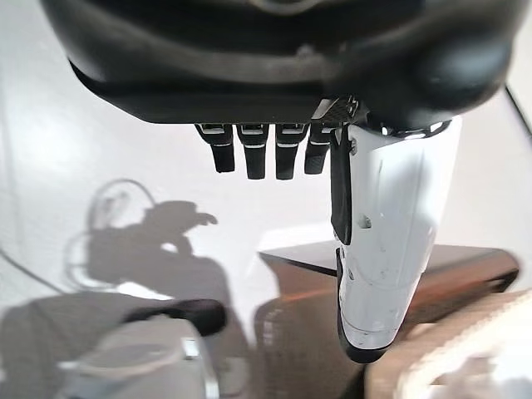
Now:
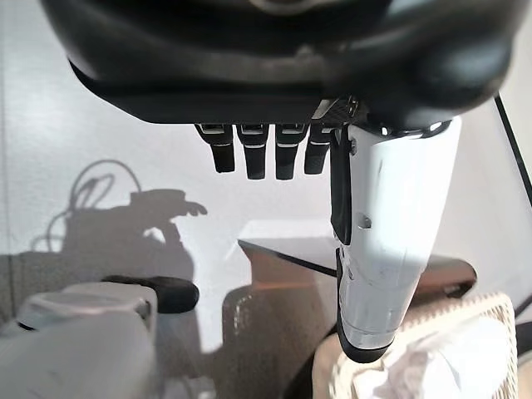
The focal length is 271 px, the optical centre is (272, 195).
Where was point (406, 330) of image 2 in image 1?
[461, 335]
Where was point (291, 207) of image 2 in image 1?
[308, 213]
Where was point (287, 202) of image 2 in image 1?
[303, 208]
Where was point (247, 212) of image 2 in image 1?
[264, 223]
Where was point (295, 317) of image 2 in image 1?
[326, 328]
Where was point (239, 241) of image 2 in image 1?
[260, 253]
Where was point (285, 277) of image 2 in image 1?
[310, 286]
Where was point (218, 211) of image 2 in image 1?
[234, 225]
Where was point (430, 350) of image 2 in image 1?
[489, 354]
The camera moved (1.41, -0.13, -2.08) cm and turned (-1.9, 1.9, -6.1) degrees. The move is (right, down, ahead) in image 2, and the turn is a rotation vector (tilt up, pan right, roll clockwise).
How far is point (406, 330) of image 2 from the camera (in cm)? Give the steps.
Match in image 1: (461, 335)
Lens distortion: small
Corrected for the turn = (461, 335) rotated by (1.9, -1.9, 6.1) degrees = (430, 339)
Parallax in x = 430 - 406 = 24 px
Pixels from centre = 430 - 272 = 158 px
Depth = (focal length · move right - pixels from centre · move ahead) / parallax = (271 · 1.41 - 158 · (-2.08)) / 24 = (382.11 - (-328.64)) / 24 = 710.75 / 24 = 29.6 cm
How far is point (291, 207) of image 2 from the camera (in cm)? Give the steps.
Match in image 1: (308, 213)
Lens distortion: small
Corrected for the turn = (308, 213) rotated by (1.9, -1.9, 6.1) degrees = (297, 207)
Parallax in x = 297 - 291 = 6 px, too small to triangulate
Depth by eye ≈ 69.5 cm
